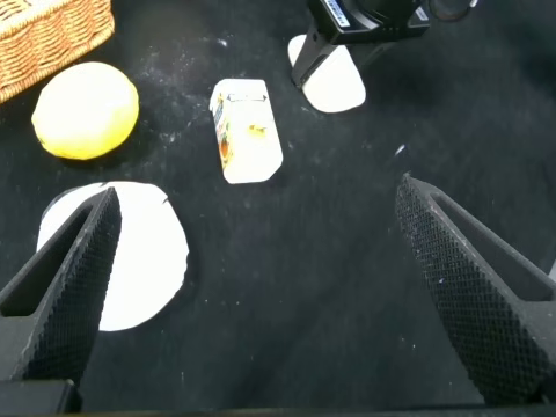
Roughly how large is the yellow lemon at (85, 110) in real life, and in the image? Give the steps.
Real size ~ 7.8 cm
Opposite edges: (37, 135), (134, 86)
Size in the image = sqrt((134 - 37)**2 + (135 - 86)**2) = 109 px
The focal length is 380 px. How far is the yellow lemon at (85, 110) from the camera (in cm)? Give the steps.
Distance = focal length * real size / size in the image = 380 * 7.8 / 109 = 27.2 cm
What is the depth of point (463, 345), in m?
0.088
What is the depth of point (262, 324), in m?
0.291
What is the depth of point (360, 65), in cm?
39.2
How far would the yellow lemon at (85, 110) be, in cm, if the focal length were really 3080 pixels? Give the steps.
Distance = focal length * real size / size in the image = 3080 * 7.8 / 109 = 220.4 cm
